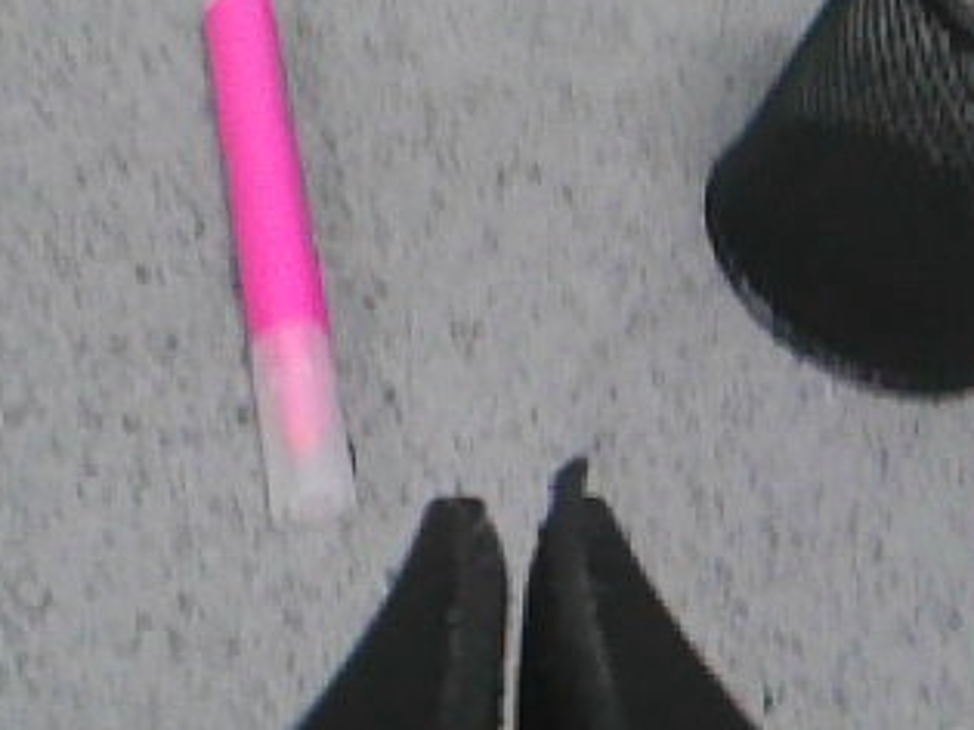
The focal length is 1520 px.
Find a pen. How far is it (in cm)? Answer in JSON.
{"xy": [307, 450], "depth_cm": 26.8}
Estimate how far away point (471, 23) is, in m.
0.37
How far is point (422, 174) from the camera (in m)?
0.33
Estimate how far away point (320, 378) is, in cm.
27.6
